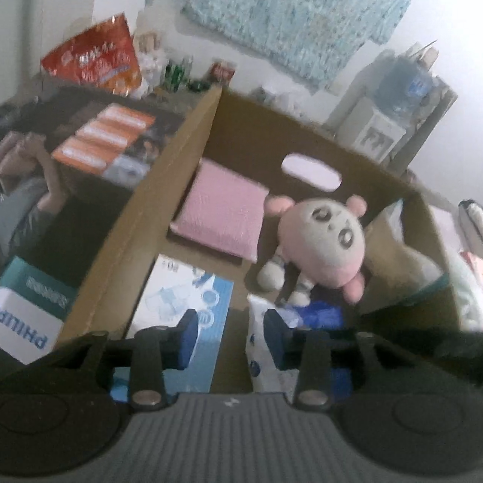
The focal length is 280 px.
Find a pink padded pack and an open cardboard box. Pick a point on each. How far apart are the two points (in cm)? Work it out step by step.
Pink padded pack: at (224, 214), depth ≈ 28.0 cm
Open cardboard box: at (137, 234), depth ≈ 15.3 cm
Offset in the image plane ≈ 5.3 cm
Depth offset = 28.0 - 15.3 = 12.7 cm
Distance = sqrt(offset in the image plane^2 + depth offset^2) = sqrt(5.3^2 + 12.7^2) = 13.8 cm
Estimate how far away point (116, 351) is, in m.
0.09
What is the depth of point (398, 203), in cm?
28.4
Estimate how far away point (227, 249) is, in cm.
27.2
